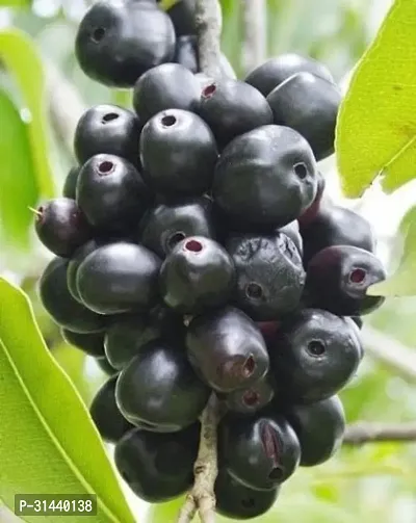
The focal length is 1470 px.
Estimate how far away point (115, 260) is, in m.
0.32
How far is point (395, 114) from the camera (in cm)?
32.8
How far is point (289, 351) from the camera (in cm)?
32.5
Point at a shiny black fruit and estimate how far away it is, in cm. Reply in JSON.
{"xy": [265, 178], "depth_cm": 32.0}
